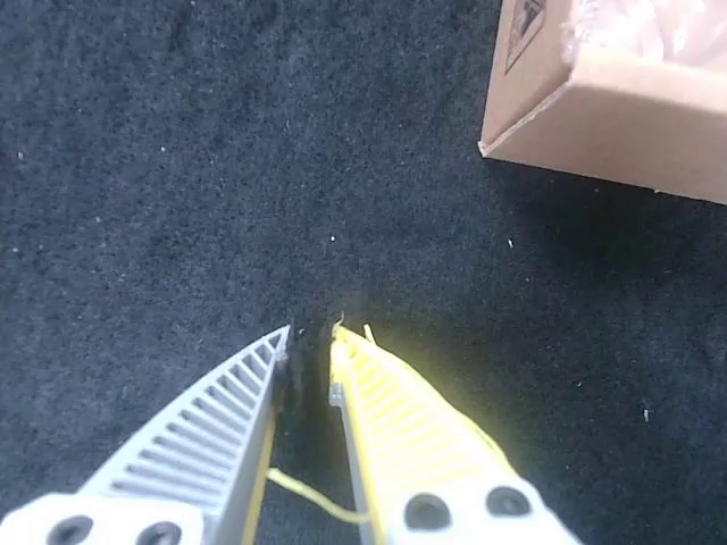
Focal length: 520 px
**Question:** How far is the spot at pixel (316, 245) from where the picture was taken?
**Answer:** About 13.7 centimeters.

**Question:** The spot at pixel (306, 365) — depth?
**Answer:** About 13.2 centimeters.

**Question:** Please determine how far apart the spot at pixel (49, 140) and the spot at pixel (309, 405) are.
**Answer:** About 9.7 centimeters.

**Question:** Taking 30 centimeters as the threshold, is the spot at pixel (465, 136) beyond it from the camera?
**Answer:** Nope.

